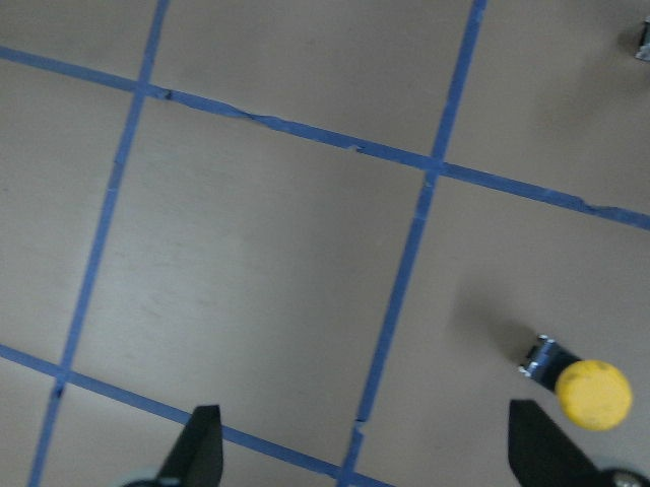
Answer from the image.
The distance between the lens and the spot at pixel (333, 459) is 35.6 cm.
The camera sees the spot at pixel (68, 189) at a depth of 38.8 cm.
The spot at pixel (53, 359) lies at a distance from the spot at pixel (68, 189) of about 14.1 cm.
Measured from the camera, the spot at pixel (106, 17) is 38.4 cm away.
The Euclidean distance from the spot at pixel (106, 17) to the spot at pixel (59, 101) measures 7.9 cm.
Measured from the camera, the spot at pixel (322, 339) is 35.8 cm away.
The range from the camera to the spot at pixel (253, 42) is 36.7 cm.
